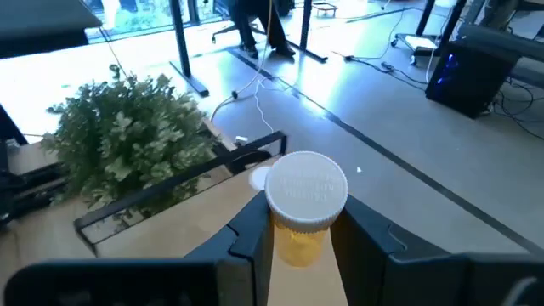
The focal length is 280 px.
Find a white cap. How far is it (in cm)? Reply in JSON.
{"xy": [306, 189], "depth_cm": 8.4}
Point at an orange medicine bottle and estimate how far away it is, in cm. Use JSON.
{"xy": [299, 213], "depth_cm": 8.0}
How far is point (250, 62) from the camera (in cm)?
277.7
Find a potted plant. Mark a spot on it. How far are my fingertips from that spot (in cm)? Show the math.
Where the fingertips would meet: pixel (304, 200), depth ~ 10.9 cm
Potted plant: pixel (128, 144), depth ~ 28.4 cm
Ahead = object depth - fingertip depth = 28.4 - 10.9 = 17.5 cm
Right of the fingertips ~ -16.4 cm
Down from the fingertips ~ -2.7 cm
Distance = sqrt(ahead**2 + right**2 + down**2) = sqrt(17.5**2 + (-16.4)**2 + (-2.7)**2) = 24.1 cm
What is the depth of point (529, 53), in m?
2.058
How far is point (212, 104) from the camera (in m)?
2.185
